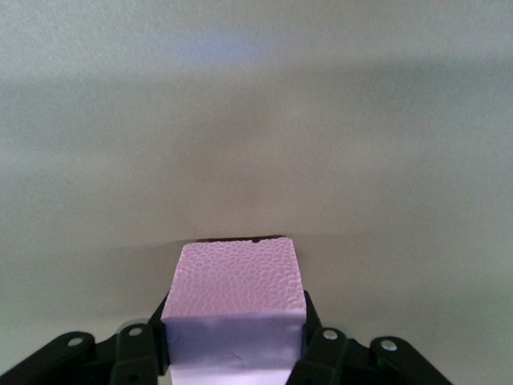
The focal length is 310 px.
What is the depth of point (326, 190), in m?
0.160
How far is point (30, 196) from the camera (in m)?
0.160
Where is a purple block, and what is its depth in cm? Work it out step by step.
Location: (234, 314)
Edge pixels: (163, 311), (305, 311)
Size in the image = 305 − 163 = 142 px
Actual size ≈ 5.5 cm
Distance = focal length × actual size ÷ size in the image = 310 × 5.5 ÷ 142 = 12.0 cm
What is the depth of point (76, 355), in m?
0.100
